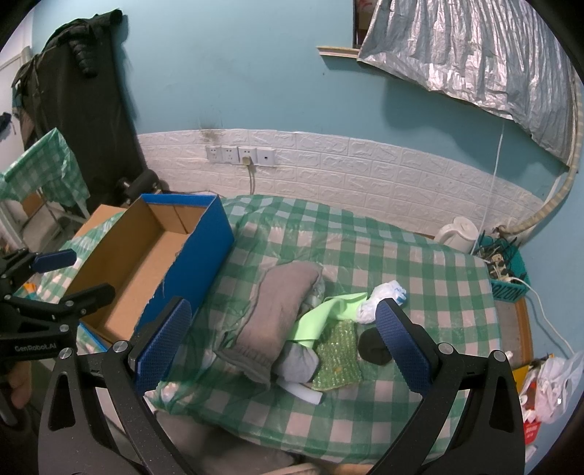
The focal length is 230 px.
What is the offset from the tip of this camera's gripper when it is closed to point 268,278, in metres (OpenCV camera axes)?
(-0.024, 0.033, 0.246)

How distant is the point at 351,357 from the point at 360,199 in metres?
0.705

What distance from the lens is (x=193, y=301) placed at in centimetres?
32.8

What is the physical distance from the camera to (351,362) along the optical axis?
0.290m

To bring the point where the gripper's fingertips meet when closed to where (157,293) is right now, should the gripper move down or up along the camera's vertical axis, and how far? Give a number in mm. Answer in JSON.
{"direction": "down", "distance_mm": 34}

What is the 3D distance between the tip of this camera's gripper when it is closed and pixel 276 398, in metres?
0.227

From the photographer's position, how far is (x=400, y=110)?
573 mm

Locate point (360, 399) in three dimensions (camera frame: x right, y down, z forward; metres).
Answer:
(0.112, 0.234, 0.247)

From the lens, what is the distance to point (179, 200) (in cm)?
40.4

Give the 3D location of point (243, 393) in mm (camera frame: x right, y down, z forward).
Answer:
(-55, 221, 259)

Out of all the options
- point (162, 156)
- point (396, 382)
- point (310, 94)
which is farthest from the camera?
point (162, 156)

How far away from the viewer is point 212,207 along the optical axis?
14.06 inches

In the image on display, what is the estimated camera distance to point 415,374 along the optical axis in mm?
62

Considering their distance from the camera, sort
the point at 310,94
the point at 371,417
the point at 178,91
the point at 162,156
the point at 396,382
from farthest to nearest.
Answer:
1. the point at 162,156
2. the point at 178,91
3. the point at 310,94
4. the point at 396,382
5. the point at 371,417

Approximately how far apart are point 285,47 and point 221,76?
0.891 ft

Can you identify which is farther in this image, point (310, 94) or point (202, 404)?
point (310, 94)

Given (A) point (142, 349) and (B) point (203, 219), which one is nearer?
(A) point (142, 349)

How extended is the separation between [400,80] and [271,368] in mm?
794

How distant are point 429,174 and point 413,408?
2.489ft

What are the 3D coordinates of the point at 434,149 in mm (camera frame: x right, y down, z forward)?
(529, -305, 613)

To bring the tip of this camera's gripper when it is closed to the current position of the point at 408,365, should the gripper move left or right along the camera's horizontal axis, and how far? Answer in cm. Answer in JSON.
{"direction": "right", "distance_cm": 4.9}

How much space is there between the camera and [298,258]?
16.92 inches

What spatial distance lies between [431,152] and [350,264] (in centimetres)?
56.6

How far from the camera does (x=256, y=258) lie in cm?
42.6

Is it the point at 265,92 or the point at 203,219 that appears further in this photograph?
the point at 265,92

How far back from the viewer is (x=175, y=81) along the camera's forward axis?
707 mm

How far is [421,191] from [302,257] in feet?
2.072
